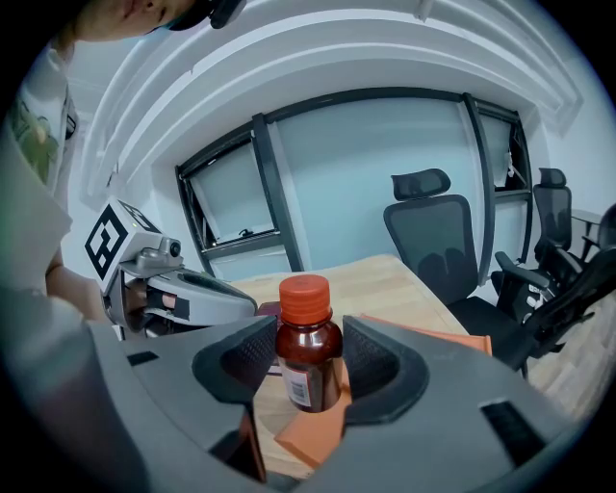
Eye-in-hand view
Give me the depth of the spot at (343, 277). -> around 59.9 centimetres
Is the spot at (346, 120) in front of the office chair at (433, 230), as seen from the camera? -> no
Quick check: how far is the spot at (343, 277) from the office chair at (433, 230)? -> around 52.8 centimetres
